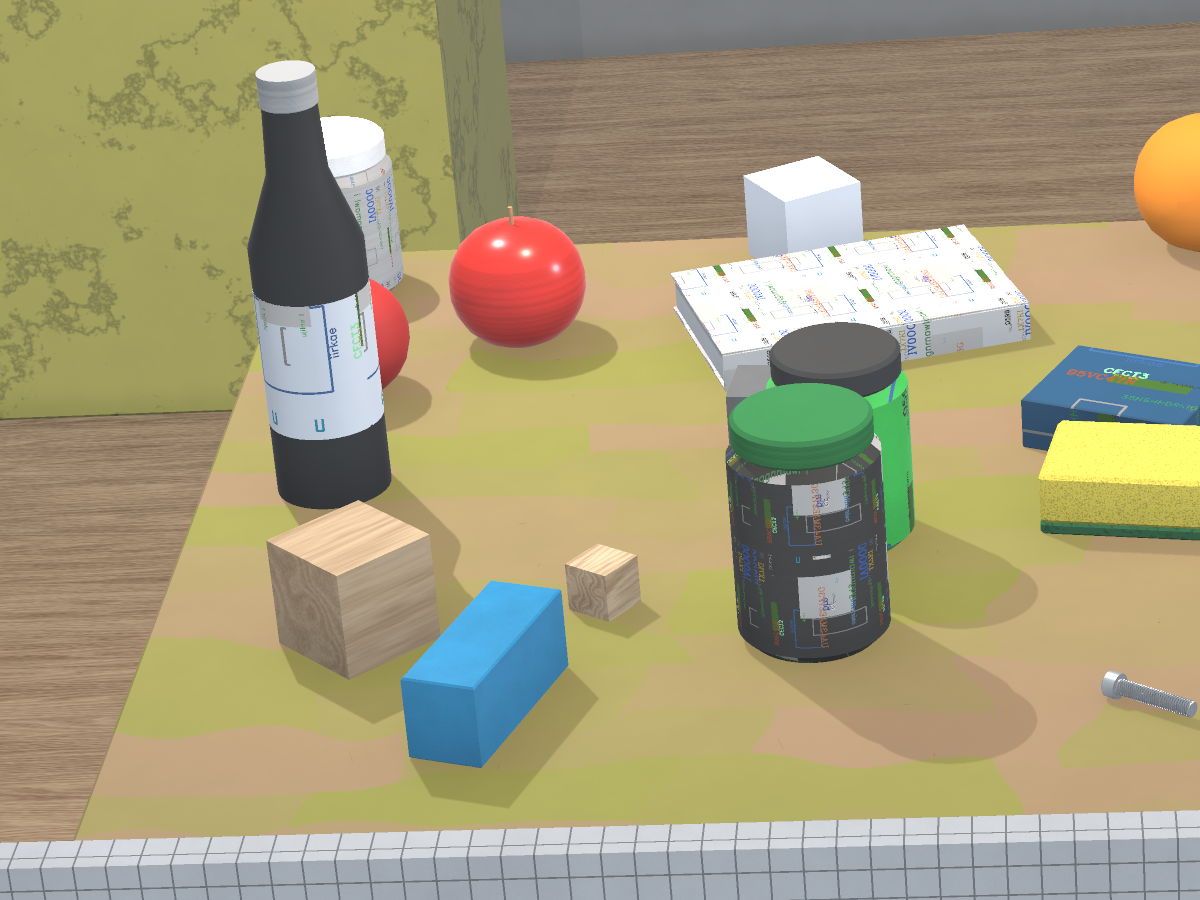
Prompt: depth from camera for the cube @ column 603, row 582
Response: 2.00m

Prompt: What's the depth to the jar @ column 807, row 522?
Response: 1.92m

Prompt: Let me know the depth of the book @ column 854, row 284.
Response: 2.30m

